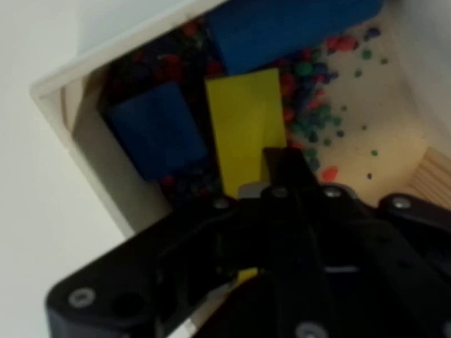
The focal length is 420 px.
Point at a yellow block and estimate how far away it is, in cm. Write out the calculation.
Location: (243, 96)
Endpoints: (215, 139), (283, 128)
Apparent size = √((283 - 215)² + (139 - 128)²) = 69 px
Real size ≈ 2.8 cm
Depth = focal length × real size / apparent size = 420 × 2.8 / 69 = 17.0 cm
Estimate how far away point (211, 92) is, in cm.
16.3
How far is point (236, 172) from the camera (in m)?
0.173
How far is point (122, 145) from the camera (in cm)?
16.8
